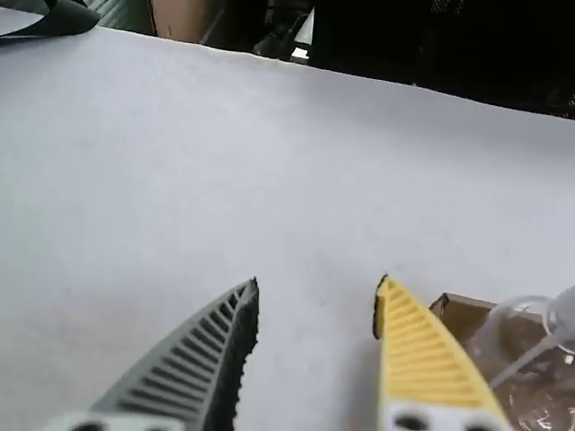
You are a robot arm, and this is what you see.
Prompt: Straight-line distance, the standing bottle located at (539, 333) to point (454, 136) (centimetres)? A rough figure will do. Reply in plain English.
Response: Point (454, 136) lies at a distance from the standing bottle located at (539, 333) of about 25 centimetres.

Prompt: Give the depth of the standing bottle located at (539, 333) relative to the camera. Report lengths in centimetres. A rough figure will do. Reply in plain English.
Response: The range from the camera to the standing bottle located at (539, 333) is 16 centimetres.

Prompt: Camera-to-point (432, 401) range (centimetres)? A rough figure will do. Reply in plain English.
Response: Point (432, 401) appears at a camera distance of 8 centimetres.

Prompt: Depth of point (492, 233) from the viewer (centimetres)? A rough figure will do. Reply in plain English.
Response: As far as I can tell, point (492, 233) is 30 centimetres from the camera.

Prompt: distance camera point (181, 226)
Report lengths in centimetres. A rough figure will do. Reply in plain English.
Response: Point (181, 226) appears at a camera distance of 28 centimetres.

